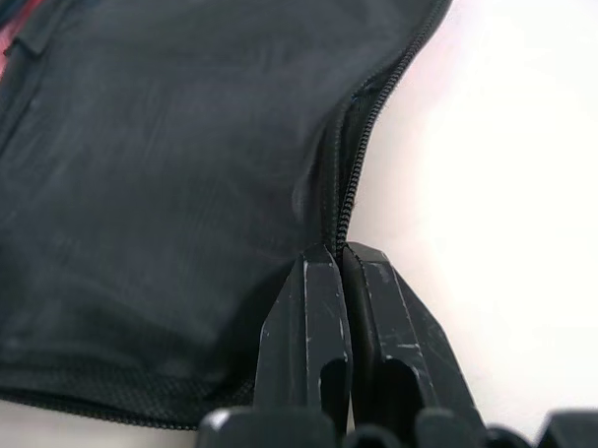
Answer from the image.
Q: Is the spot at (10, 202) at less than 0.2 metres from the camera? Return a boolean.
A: True
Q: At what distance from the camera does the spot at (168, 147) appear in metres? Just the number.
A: 0.142
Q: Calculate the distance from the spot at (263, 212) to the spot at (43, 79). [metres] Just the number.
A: 0.128
